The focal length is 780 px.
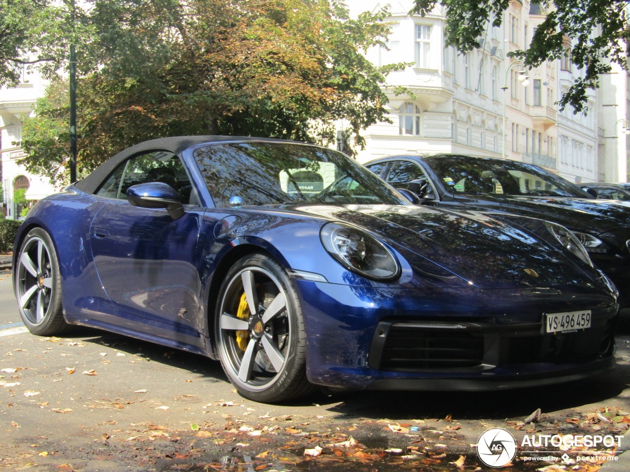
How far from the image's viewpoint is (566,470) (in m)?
2.78

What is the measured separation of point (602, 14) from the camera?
40.8 feet

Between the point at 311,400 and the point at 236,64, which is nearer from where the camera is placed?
the point at 311,400

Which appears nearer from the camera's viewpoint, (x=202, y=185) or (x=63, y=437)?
(x=63, y=437)

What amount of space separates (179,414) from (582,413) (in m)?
1.89

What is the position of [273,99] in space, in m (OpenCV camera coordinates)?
(-1.09, -3.60, 20.42)

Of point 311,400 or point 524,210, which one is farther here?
point 524,210

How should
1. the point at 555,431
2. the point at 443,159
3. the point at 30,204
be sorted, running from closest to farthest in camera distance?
1. the point at 555,431
2. the point at 443,159
3. the point at 30,204

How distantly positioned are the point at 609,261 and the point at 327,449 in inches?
133

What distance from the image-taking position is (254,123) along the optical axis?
23.7 m

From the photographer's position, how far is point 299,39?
2216 cm

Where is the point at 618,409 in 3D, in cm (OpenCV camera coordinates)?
(144, 82, 368)

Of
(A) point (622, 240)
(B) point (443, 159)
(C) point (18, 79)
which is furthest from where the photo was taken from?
(C) point (18, 79)

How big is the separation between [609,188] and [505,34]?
3884 centimetres

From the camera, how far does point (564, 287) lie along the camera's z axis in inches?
147

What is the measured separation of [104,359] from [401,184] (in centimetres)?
371

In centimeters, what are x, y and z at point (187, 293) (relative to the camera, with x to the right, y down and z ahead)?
(-69, 31, 421)

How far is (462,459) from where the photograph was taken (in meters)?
2.92

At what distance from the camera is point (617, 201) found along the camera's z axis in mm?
6695

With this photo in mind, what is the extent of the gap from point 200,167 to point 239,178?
25 cm

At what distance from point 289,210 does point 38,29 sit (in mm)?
14175

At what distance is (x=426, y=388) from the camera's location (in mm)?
3410

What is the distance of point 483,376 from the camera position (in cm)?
343
